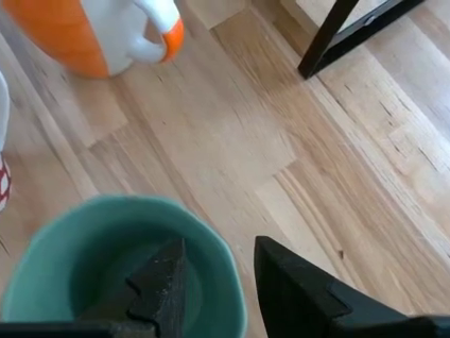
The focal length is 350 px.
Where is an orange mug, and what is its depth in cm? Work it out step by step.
Location: (88, 31)
Edge pixels: (31, 39), (183, 39)
Span in the image = 183 - 31 = 152 px
Actual span ~ 8.4 cm
Distance from the camera = focal length * actual span / span in the image = 350 * 8.4 / 152 = 19.3 cm
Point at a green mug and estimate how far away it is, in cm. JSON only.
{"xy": [94, 244], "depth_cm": 17.0}
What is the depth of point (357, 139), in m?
0.240
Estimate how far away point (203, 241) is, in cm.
14.0
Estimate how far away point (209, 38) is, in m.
0.258
